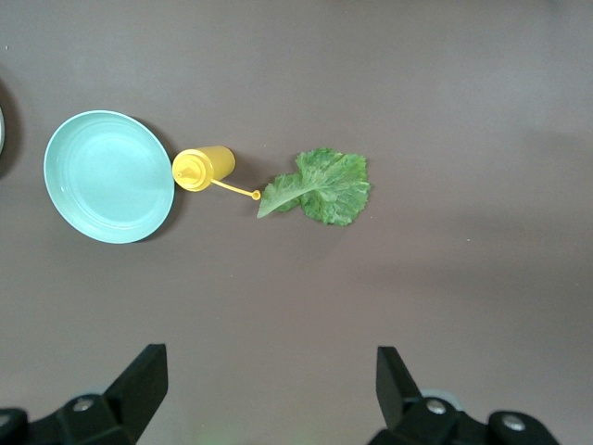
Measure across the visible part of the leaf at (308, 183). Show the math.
Physical span: about 14.2 cm
Edge pixels: (274, 180), (369, 190)
Apparent span = sqrt((369 - 274)^2 + (190 - 180)^2) = 96 px
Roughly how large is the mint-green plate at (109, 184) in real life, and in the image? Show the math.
Physical span: about 20.0 cm
Edge pixels: (59, 127), (159, 227)
Apparent span = sqrt((159 - 59)^2 + (227 - 127)^2) = 141 px
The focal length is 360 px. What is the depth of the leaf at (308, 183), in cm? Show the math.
Depth = focal length * physical span / apparent span = 360 * 14.2 / 96 = 53.2 cm
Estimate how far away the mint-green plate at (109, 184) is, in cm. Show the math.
Depth = focal length * physical span / apparent span = 360 * 20.0 / 141 = 51.1 cm
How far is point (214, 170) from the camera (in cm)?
42.3
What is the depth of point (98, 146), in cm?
53.7
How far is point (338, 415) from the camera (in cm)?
65.3
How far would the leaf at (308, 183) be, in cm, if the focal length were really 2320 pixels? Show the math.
Depth = focal length * physical span / apparent span = 2320 * 14.2 / 96 = 343.2 cm
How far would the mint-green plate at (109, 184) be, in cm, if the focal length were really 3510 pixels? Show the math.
Depth = focal length * physical span / apparent span = 3510 * 20.0 / 141 = 497.9 cm
